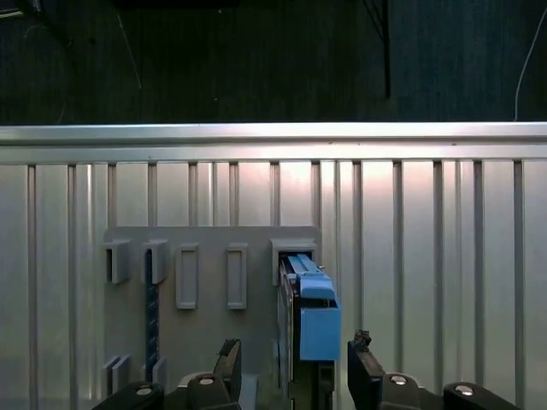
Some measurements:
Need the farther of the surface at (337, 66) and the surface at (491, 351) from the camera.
The surface at (337, 66) is further.
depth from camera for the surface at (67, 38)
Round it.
It's roughly 45 in from the lens.
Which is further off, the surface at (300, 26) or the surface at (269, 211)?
The surface at (300, 26) is further away.
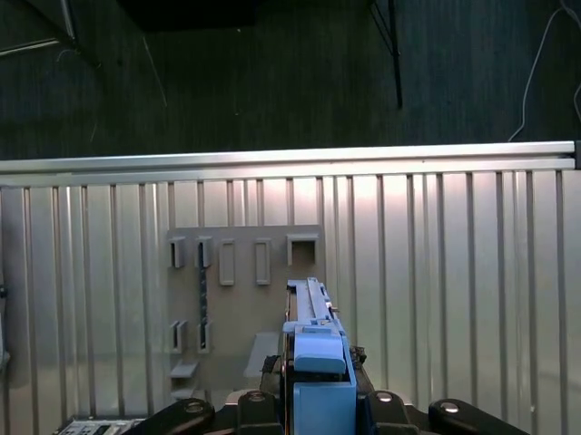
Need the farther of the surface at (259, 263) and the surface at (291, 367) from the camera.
The surface at (259, 263) is further.
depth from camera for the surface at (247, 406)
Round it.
It's roughly 4 in from the lens.
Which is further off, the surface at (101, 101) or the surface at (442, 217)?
The surface at (101, 101) is further away.
